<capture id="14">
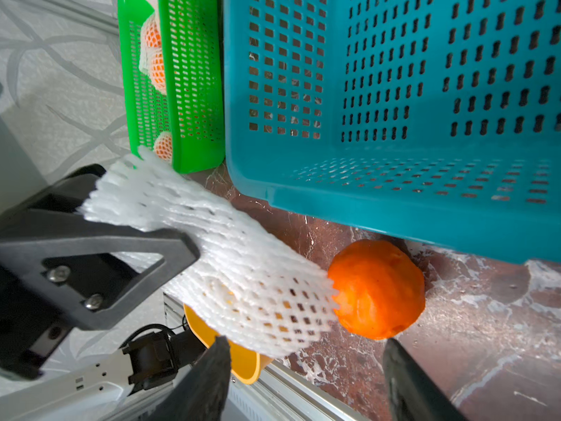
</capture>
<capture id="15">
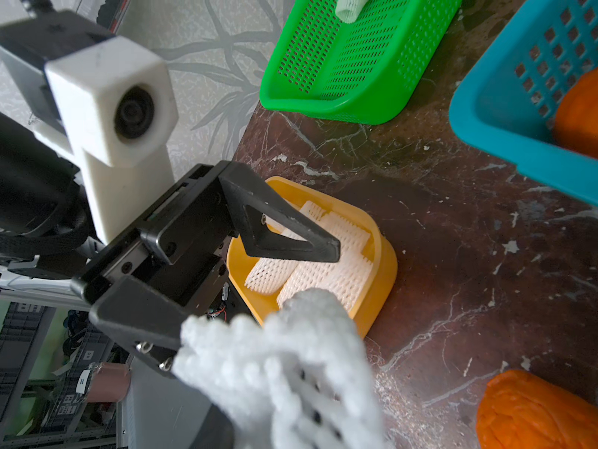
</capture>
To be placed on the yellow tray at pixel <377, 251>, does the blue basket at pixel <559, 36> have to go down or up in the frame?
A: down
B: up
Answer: A
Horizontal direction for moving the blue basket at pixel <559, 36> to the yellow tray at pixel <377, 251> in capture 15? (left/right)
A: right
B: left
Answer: B
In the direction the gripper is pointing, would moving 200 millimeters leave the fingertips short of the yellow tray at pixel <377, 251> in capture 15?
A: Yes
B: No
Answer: B
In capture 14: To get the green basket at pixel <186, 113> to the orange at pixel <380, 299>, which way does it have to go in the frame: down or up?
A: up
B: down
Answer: B
